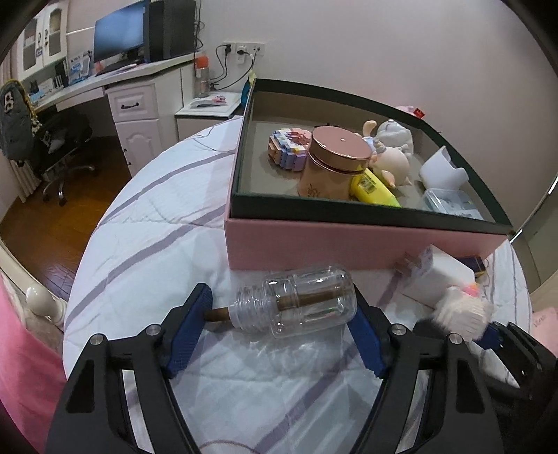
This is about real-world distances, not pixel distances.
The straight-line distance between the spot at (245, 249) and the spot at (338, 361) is 0.081 meters.
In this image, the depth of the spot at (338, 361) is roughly 0.098 meters.
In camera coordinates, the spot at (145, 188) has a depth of 0.161 meters.
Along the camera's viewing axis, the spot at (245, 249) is 0.111 meters out.
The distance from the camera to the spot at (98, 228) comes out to 0.133 meters.
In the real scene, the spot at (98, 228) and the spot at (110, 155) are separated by 1.818 meters, point to point.
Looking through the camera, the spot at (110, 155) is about 1.328 meters away.
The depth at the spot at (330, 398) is 0.084 meters.
